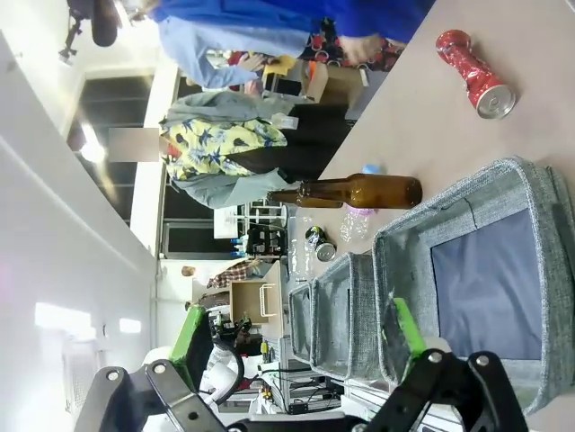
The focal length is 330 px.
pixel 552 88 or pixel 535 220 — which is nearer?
pixel 535 220

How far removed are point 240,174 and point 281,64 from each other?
3.668 ft

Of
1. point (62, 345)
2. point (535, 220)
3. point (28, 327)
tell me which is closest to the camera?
point (535, 220)

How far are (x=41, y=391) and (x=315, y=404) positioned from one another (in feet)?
6.733

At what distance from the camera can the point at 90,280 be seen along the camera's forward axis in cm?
282.4

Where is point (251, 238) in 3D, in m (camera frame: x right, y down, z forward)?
(-0.545, 0.230, 4.799)

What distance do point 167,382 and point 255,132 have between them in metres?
1.323

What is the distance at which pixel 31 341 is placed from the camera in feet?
5.462

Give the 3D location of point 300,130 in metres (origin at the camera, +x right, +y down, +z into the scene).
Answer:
(0.054, -0.394, 1.363)

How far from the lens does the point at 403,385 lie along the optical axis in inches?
3.20

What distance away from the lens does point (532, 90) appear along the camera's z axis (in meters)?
0.259

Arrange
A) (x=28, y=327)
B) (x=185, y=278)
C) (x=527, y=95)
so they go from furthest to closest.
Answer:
(x=185, y=278) → (x=28, y=327) → (x=527, y=95)

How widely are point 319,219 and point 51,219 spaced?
2307 mm

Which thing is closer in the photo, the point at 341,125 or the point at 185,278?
the point at 341,125

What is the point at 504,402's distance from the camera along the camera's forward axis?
0.067 m

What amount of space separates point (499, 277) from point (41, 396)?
8.727 feet

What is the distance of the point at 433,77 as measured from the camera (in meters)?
0.436

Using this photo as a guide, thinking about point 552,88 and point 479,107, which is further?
point 479,107

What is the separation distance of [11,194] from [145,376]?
235.1cm

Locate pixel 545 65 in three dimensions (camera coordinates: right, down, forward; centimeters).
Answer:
(26.9, -16.4, 23.3)

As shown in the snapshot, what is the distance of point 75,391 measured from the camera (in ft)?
6.880

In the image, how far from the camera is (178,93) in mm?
5238

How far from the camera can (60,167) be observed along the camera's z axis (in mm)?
2295
